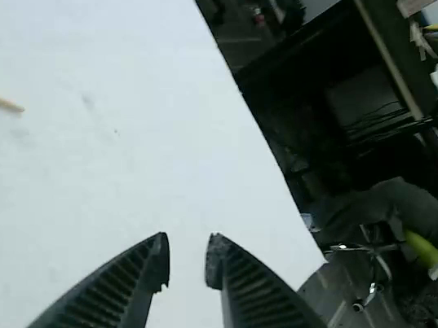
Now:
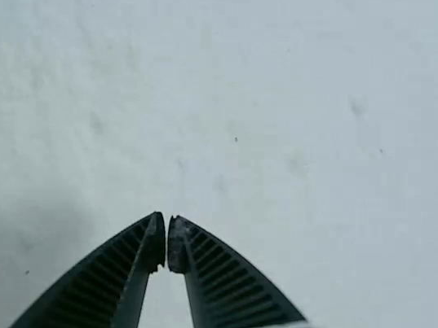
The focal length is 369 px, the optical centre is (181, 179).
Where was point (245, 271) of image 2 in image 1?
on the gripper
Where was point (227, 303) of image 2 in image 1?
on the gripper
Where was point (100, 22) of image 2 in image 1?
out of view
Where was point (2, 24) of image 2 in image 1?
out of view
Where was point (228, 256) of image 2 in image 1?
on the gripper
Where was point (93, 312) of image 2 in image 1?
on the gripper
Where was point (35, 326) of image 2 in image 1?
on the gripper
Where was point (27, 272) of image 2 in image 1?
out of view
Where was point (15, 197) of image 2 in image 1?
out of view
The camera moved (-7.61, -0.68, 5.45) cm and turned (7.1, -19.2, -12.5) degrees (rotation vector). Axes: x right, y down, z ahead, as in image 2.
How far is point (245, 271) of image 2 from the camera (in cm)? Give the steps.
Same point in image 1: it moves with the camera, so can't triangulate
Depth ≈ 10.1 cm
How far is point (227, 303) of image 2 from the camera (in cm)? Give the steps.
Same point in image 1: it moves with the camera, so can't triangulate
Depth ≈ 9.2 cm
